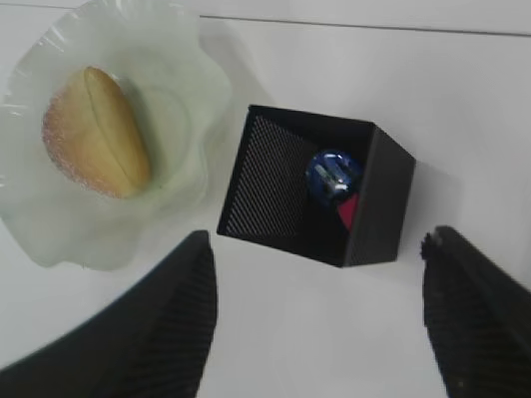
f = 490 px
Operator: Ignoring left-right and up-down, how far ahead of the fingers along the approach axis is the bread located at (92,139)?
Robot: About 244 mm along the axis.
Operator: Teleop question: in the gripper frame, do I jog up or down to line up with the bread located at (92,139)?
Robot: It's down in the gripper's frame.
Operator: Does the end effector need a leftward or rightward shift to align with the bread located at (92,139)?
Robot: It's left for the bread located at (92,139).
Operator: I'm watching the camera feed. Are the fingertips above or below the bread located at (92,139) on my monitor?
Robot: The fingertips appear below the bread located at (92,139) in the photo.
